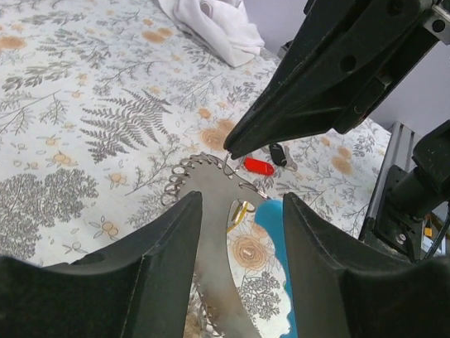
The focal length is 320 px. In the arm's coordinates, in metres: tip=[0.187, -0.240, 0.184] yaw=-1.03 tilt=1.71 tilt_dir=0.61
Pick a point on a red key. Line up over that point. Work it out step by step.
Red key: pixel (255, 166)
Going straight down, the gripper lands at: (158, 333)
Offset right in the image ~ 0.083 m
Offset up in the image ~ 0.221 m
Image right, in the arm's axes = (cos(yaw), sin(yaw)) = (cos(-1.03), sin(-1.03)) = (0.515, -0.857)
Image up, in the arm's axes = (-sin(yaw), cos(yaw)) = (0.857, 0.515)
Move = offset right * image right + offset up * image up = 0.083 * (0.515, -0.857) + 0.221 * (0.857, 0.515) = (0.232, 0.043) m
Goal = tip + move = (0.187, -0.240) + (0.232, 0.043) = (0.419, -0.197) m
Length of the move = sqrt(0.232**2 + 0.043**2) = 0.236 m
Lined up already (within 0.02 m)? 0.236 >= 0.02, so no
